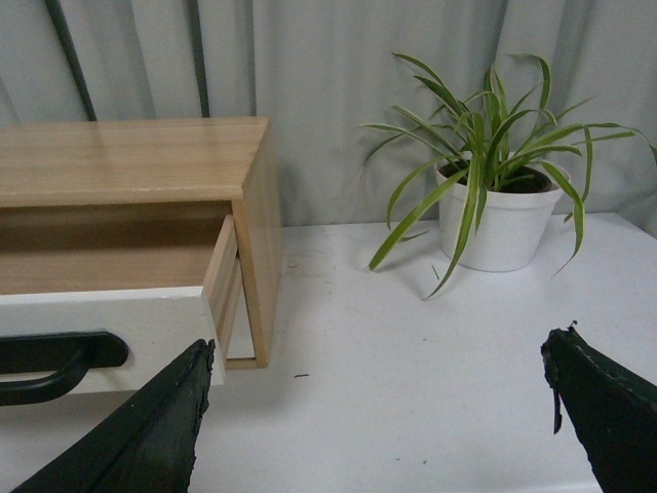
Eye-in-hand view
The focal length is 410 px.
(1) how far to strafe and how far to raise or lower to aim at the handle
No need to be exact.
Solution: 17 cm left and 11 cm down
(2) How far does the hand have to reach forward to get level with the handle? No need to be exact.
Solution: about 10 cm
